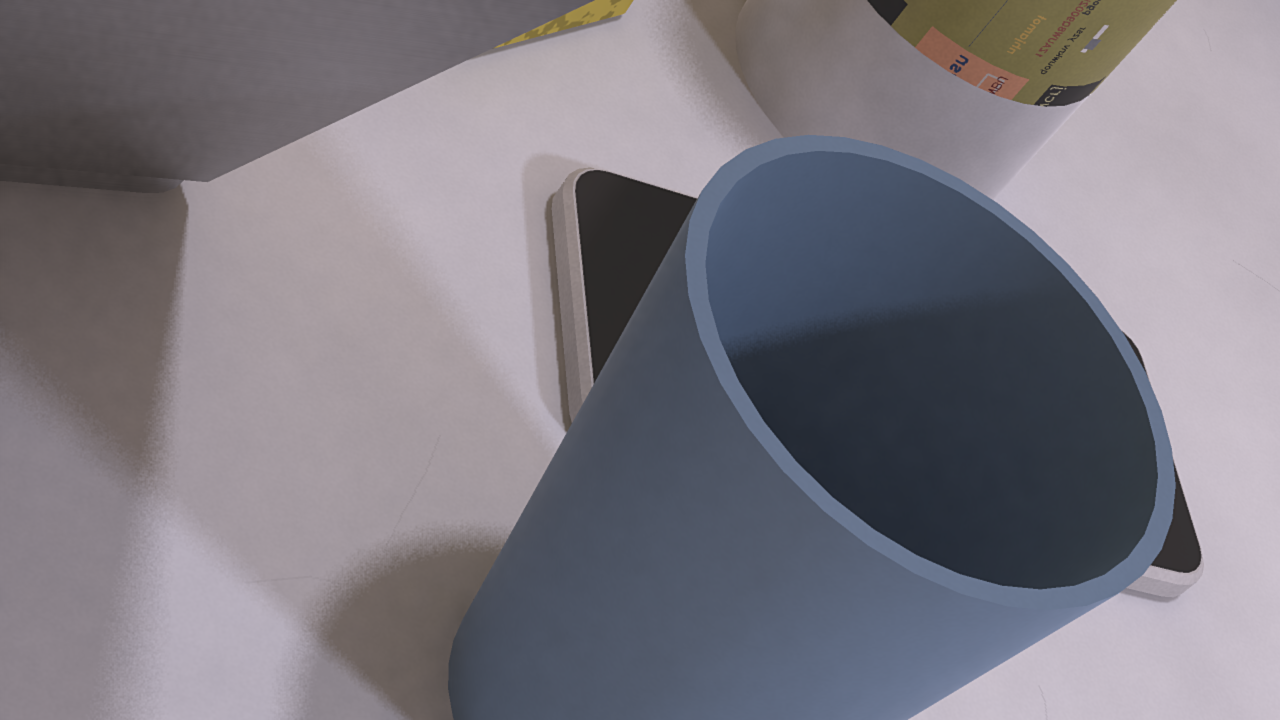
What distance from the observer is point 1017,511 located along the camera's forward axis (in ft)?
1.033

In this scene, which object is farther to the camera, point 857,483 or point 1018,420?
point 857,483

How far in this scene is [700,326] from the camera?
0.263 metres

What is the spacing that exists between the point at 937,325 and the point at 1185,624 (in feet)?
0.488

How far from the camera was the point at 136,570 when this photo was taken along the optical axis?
0.323 meters

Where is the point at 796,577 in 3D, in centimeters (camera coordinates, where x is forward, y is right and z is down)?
(26.3, 2.0, 2.7)

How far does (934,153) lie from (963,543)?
6.29 inches

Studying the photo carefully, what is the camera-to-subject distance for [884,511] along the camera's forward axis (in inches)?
13.23

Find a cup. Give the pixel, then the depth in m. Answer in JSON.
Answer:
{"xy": [878, 401], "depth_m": 0.332}

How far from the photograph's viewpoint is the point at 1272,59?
615 millimetres

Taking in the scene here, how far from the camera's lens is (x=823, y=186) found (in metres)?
0.305

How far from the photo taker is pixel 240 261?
372 mm

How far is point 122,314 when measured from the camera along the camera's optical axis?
352 mm

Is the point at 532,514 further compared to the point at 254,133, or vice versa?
the point at 254,133

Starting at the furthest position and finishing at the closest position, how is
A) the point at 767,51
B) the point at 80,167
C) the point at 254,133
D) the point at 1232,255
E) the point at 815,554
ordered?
1. the point at 1232,255
2. the point at 767,51
3. the point at 80,167
4. the point at 254,133
5. the point at 815,554

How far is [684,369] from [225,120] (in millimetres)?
99

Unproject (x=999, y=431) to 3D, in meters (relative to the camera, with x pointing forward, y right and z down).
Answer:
(0.320, 0.055, 0.011)

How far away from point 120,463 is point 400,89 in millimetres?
78
